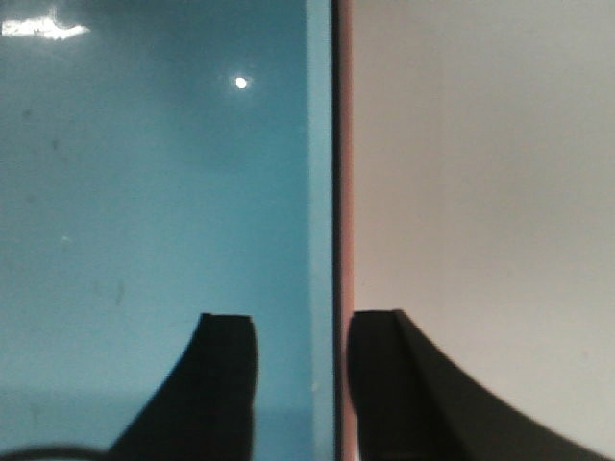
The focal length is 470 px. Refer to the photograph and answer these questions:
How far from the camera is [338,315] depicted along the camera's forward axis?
13.7 centimetres

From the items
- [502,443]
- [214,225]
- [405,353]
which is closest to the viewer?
[502,443]

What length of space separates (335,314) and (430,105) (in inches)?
4.96

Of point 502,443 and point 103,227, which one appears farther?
point 103,227

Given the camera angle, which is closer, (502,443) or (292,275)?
(502,443)

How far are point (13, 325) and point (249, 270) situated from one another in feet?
0.366

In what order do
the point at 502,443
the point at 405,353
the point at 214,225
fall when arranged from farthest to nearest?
the point at 214,225, the point at 405,353, the point at 502,443

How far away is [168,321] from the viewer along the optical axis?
22.0 centimetres

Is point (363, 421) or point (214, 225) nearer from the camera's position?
point (363, 421)

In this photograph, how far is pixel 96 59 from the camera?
0.214 metres

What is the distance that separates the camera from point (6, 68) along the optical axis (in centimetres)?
21.0

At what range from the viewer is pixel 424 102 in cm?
22.1

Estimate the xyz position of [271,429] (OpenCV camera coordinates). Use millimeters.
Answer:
(-18, 106, 237)

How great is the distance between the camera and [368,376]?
91 millimetres

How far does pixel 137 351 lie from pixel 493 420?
188mm

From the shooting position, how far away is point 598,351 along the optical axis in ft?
0.711

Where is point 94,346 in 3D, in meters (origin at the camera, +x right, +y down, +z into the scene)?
(-0.099, 0.061, 0.223)

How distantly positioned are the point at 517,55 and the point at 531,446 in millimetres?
199

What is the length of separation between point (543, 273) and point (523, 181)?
4.3 cm

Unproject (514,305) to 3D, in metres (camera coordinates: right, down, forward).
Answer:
(0.095, 0.041, 0.220)

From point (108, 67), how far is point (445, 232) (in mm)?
170

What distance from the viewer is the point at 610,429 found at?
0.217 m

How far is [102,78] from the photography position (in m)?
0.214
